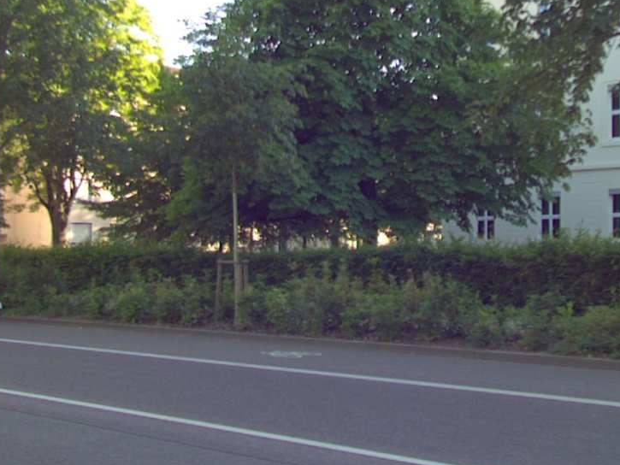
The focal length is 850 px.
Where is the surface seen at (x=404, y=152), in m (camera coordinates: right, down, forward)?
(2.80, -2.33, 25.52)

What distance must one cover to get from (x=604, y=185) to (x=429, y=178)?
12.4 metres

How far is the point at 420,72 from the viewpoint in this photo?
25.5 meters

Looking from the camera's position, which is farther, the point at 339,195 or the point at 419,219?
the point at 419,219

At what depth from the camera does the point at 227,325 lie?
17165mm

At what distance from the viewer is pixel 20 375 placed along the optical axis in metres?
10.4

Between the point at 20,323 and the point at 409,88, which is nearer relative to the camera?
the point at 20,323

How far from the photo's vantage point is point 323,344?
1441cm

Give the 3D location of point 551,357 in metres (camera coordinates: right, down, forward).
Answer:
(3.38, 1.70, 12.03)

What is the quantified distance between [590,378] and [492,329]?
2900 millimetres

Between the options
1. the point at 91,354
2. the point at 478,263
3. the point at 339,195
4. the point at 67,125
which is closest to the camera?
the point at 91,354

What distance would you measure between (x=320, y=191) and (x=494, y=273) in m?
6.70

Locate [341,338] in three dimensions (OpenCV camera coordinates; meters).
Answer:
(0.54, 1.78, 14.80)

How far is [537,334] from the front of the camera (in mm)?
13290

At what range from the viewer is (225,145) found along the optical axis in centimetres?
1809

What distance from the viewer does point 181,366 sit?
1141cm

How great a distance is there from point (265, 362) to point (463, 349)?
3.14 m

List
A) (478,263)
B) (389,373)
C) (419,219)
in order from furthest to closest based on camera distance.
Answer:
(419,219) > (478,263) > (389,373)

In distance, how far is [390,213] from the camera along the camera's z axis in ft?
86.3

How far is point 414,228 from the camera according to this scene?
24988 mm

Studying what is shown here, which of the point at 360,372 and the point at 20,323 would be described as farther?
the point at 20,323

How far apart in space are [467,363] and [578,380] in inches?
77.5

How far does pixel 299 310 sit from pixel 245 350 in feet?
6.84
